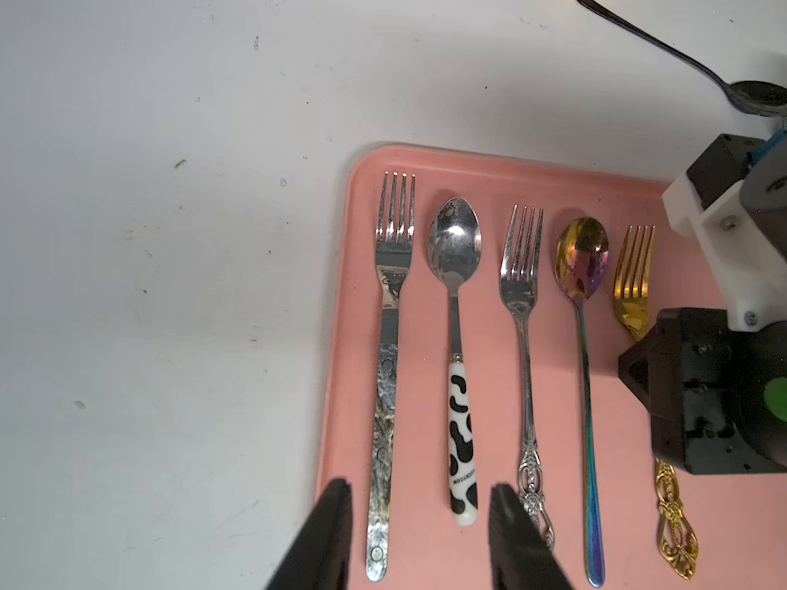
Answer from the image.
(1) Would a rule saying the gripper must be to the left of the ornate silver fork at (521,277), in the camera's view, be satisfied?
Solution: Yes.
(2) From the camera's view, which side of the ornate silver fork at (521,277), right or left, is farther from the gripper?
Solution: Right.
